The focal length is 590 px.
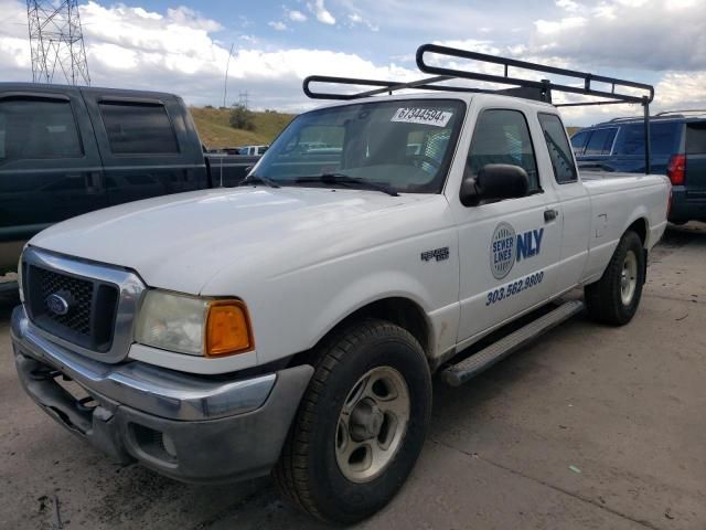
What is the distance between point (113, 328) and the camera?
212 cm

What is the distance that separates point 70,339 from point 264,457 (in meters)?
0.92

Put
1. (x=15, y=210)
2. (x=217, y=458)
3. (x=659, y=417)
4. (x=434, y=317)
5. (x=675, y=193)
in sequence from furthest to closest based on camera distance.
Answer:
(x=675, y=193)
(x=15, y=210)
(x=659, y=417)
(x=434, y=317)
(x=217, y=458)

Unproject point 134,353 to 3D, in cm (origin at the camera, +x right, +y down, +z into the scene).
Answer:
(-77, 31, 207)

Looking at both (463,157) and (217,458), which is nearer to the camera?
(217,458)

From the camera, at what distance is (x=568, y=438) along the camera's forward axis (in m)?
3.24

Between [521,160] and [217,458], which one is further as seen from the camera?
[521,160]

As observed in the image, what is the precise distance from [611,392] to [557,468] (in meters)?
1.15

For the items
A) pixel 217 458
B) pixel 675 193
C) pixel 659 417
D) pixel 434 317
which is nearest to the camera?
pixel 217 458

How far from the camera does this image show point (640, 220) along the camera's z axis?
5.21 metres

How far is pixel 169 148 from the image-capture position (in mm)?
5992

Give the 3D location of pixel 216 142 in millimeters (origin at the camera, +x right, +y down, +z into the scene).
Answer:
(-10707, -9580, 46125)

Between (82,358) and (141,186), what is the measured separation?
12.1ft

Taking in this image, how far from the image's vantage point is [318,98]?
15.7 feet

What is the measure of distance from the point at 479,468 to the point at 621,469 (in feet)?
2.33

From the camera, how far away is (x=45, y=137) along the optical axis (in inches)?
204

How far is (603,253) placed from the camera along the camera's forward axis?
15.1 ft

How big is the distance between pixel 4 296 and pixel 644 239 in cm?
647

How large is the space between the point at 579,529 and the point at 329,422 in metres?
1.20

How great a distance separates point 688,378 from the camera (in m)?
4.06

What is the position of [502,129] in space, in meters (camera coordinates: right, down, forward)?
(0.91, -0.82, 3.57)

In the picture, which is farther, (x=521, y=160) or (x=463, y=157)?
(x=521, y=160)

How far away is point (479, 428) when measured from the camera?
336 cm
